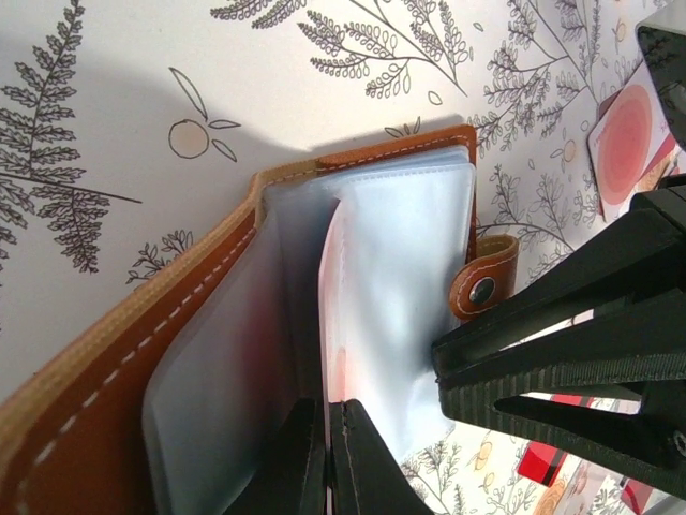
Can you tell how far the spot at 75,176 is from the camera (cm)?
Its depth is about 8.2 cm.
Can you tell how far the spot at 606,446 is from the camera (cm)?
Its depth is about 13.4 cm.
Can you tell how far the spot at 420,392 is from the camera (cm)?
Its depth is about 15.5 cm.
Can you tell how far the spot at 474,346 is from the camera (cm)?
Its depth is about 14.5 cm.
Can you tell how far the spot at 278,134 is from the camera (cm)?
Its depth is about 10.7 cm.
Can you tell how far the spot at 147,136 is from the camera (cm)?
Its depth is about 8.9 cm.
